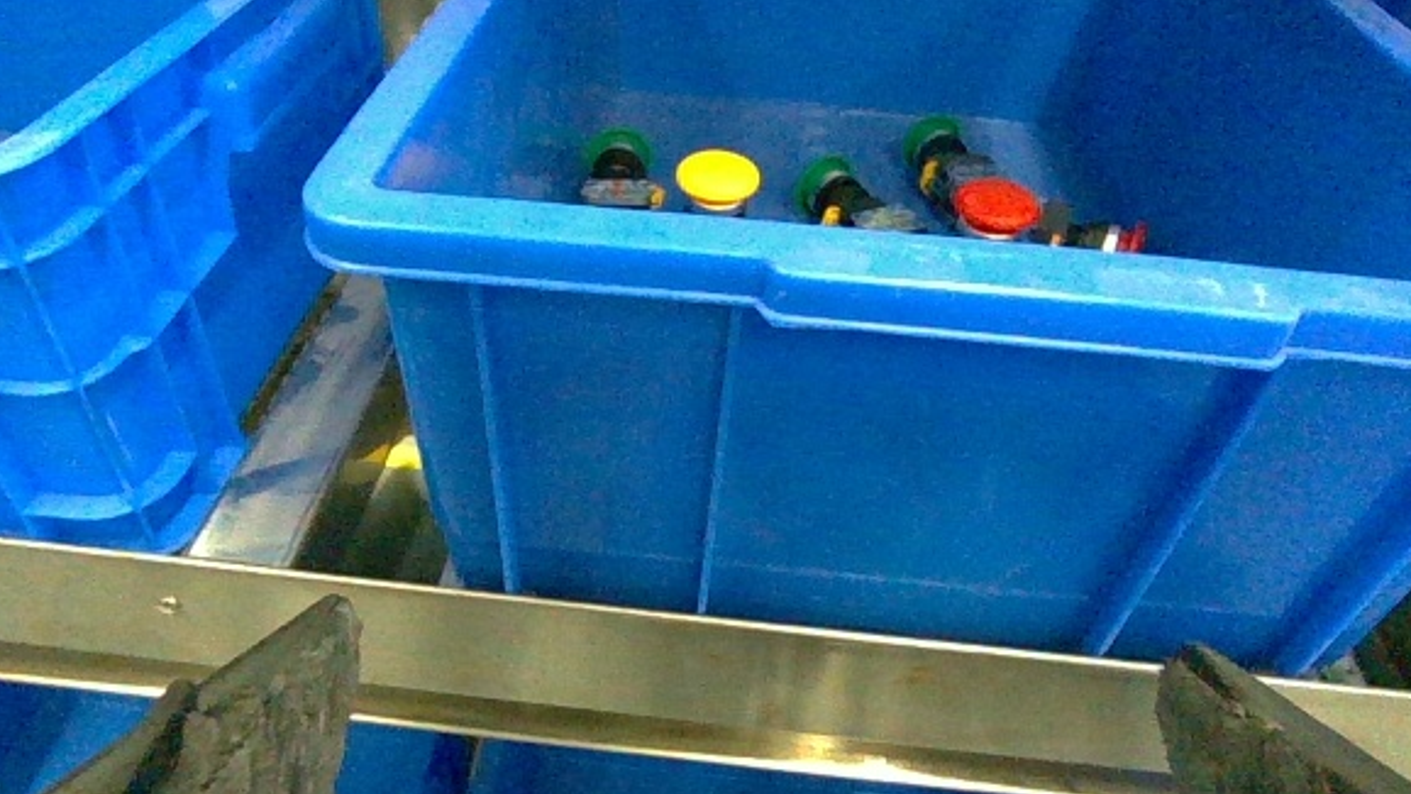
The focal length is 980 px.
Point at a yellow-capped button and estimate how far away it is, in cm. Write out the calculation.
Pixel: (714, 177)
Opposite edges: (677, 180), (760, 180)
Apparent size = 760 − 677 = 83 px
Real size ≈ 4.6 cm
Depth = focal length × real size / apparent size = 980 × 4.6 / 83 = 54.3 cm
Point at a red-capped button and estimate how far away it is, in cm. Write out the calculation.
Pixel: (997, 206)
Opposite edges: (953, 207), (1041, 207)
Apparent size = 1041 − 953 = 88 px
Real size ≈ 4.7 cm
Depth = focal length × real size / apparent size = 980 × 4.7 / 88 = 52.3 cm
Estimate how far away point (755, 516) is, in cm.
30.1
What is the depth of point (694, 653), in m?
0.309
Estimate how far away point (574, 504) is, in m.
0.307
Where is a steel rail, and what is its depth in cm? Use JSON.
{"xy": [694, 677], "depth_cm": 31.6}
